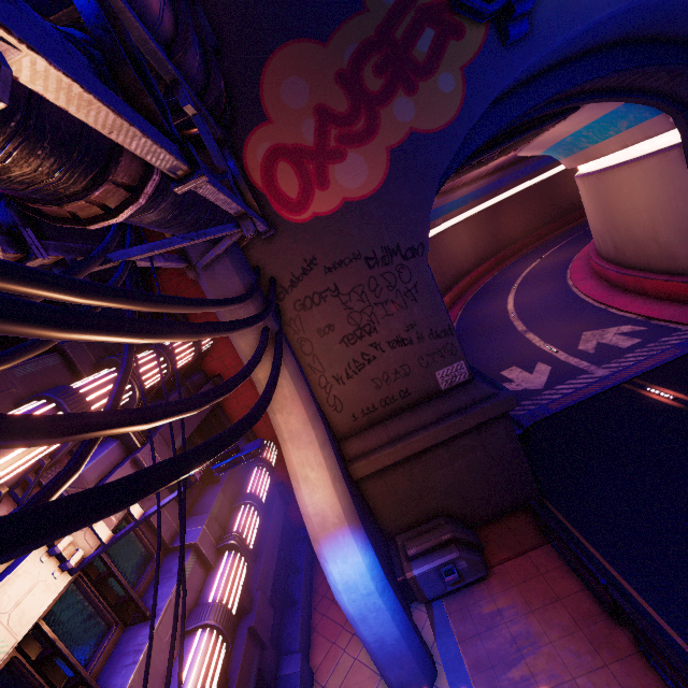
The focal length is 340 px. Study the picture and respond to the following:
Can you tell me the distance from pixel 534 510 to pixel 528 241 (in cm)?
4931

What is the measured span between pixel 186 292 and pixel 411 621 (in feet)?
36.2

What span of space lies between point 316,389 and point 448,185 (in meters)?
32.7

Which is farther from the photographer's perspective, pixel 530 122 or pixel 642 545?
pixel 530 122

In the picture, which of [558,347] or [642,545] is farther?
[558,347]

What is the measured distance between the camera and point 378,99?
8742 mm

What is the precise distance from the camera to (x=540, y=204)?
5050cm

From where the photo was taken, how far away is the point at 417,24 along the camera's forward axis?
27.7ft

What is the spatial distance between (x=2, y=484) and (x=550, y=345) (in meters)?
23.0

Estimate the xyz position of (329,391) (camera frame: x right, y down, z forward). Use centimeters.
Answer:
(-43, 143, 1027)

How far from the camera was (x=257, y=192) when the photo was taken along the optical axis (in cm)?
903

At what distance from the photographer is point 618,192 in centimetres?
1998

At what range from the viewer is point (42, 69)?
1667 millimetres

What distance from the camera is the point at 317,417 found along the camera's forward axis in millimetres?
8312

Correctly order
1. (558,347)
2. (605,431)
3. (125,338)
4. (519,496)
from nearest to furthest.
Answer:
1. (125,338)
2. (519,496)
3. (605,431)
4. (558,347)

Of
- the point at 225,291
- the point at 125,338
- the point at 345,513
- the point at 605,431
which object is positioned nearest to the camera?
the point at 125,338

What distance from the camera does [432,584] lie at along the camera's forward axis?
9195 mm

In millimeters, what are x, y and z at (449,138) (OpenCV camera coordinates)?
(2775, -5395, 9016)

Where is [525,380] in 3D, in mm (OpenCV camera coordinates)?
(9519, 1893, 18078)

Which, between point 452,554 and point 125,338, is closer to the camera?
point 125,338

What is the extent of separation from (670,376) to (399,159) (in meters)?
13.8

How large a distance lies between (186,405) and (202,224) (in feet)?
12.5

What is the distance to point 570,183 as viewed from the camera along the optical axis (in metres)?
50.9
